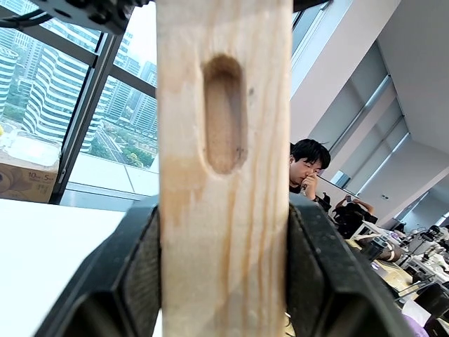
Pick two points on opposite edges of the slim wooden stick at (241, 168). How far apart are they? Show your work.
Physical size ≈ 4.1 cm
Edge pixels: (161, 168), (287, 168)
Apparent size = 287 − 161 = 126 px
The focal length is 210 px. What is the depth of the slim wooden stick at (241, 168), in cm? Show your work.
Distance from the camera = focal length × physical size ÷ apparent size = 210 × 4.1 ÷ 126 = 6.8 cm
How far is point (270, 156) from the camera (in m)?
0.068
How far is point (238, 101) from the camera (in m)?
0.071
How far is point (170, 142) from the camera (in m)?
0.069
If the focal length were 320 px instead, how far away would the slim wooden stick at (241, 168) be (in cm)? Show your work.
Distance from the camera = focal length × physical size ÷ apparent size = 320 × 4.1 ÷ 126 = 10.4 cm
